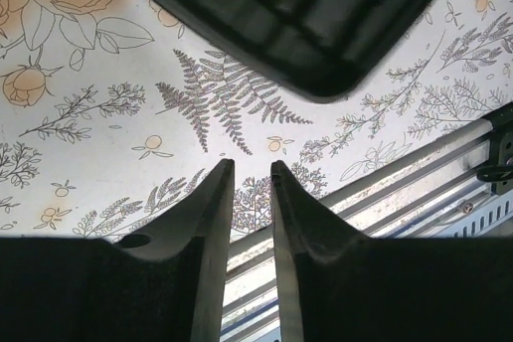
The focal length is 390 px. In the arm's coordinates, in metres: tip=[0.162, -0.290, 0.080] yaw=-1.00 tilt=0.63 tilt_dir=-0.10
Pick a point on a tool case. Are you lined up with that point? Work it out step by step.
Tool case: pixel (309, 10)
Where the gripper would land if lowered straight down: (198, 107)
Gap right in the picture ≈ 0.050 m
Gap up in the picture ≈ 0.051 m
Picture right, in the arm's axes = (cos(yaw), sin(yaw)) = (cos(-1.00), sin(-1.00)) = (0.540, -0.841)
Picture up, in the arm's axes = (-sin(yaw), cos(yaw)) = (0.841, 0.540)
Move = gap right · picture right + gap up · picture up = 0.050 · (0.540, -0.841) + 0.051 · (0.841, 0.540) = (0.070, -0.015) m
Target = tip + move = (0.162, -0.290) + (0.070, -0.015) = (0.232, -0.305) m
Length of the move = √(0.070² + (-0.015)²) = 0.072 m
Lined up (within 0.02 m)? 0.072 ≥ 0.02, so no
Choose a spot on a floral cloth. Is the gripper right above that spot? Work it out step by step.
Floral cloth: pixel (88, 109)
Where the gripper would land if lowered straight down: (198, 107)
Gap right in the picture ≈ -0.054 m
Gap up in the picture ≈ 0.006 m
Picture right, in the arm's axes = (cos(yaw), sin(yaw)) = (cos(-1.00), sin(-1.00)) = (0.540, -0.841)
Picture up, in the arm's axes = (-sin(yaw), cos(yaw)) = (0.841, 0.540)
Move = gap right · picture right + gap up · picture up = -0.054 · (0.540, -0.841) + 0.006 · (0.841, 0.540) = (-0.024, 0.049) m
Target = tip + move = (0.162, -0.290) + (-0.024, 0.049) = (0.138, -0.241) m
Length of the move = √((-0.024)² + 0.049²) = 0.055 m
Lined up (within 0.02 m)? 0.055 ≥ 0.02, so no
